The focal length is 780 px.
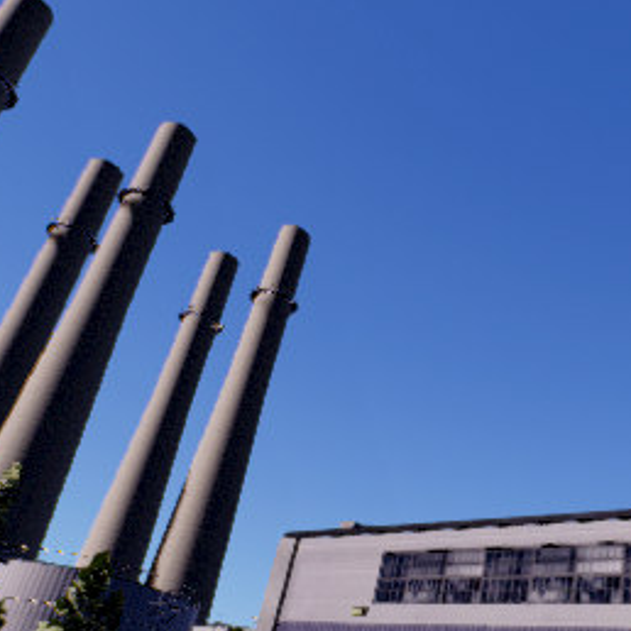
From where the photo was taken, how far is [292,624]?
896 inches

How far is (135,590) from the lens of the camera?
69.1 metres

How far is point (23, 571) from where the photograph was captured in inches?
2723

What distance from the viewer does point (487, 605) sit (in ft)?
60.6

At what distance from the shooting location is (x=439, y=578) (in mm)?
20126

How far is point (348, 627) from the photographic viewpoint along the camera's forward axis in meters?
21.2

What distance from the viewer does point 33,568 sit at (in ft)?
227

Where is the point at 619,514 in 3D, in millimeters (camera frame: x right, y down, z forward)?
(7226, 4795, 17061)

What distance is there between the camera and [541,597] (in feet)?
57.9

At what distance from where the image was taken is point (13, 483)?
57.6 m
